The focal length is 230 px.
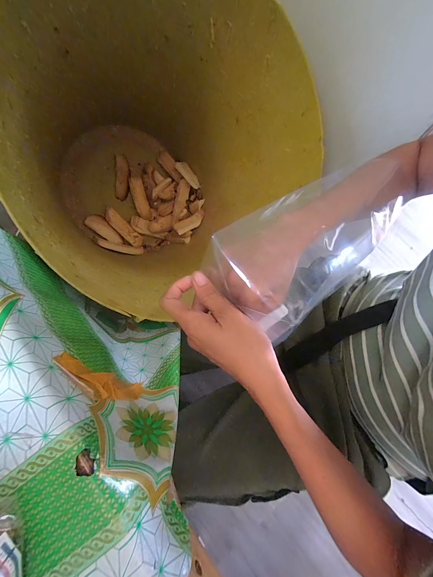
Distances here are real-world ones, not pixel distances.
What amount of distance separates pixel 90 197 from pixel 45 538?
718mm

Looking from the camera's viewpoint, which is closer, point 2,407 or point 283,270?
point 2,407

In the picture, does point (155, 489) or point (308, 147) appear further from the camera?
point (308, 147)

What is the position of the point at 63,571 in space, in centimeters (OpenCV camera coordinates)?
(-8.3, 15.4, 12.5)

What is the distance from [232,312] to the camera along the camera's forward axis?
0.681 ft

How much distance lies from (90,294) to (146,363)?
0.340ft

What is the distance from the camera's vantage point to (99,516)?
0.419ft

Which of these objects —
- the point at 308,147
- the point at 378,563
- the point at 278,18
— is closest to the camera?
the point at 378,563

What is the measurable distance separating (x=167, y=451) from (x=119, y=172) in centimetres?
72.9

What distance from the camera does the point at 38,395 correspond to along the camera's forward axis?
0.14 metres

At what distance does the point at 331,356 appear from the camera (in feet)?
1.09

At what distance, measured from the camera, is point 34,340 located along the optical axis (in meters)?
0.16

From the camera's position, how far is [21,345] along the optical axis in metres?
0.15

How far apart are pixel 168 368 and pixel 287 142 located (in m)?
0.43

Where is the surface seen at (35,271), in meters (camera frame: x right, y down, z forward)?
(-0.181, -0.017, 0.229)

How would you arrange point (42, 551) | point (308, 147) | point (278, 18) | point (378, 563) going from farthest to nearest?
point (308, 147), point (278, 18), point (378, 563), point (42, 551)

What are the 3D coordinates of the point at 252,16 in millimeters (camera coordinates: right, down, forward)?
(47, -358, 303)

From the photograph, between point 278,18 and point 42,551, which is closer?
point 42,551

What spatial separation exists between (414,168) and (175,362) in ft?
1.15

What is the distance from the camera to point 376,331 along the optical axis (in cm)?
29.4

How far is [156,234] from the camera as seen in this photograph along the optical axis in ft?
2.48

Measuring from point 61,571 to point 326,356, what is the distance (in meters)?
0.33

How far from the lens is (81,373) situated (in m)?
0.18
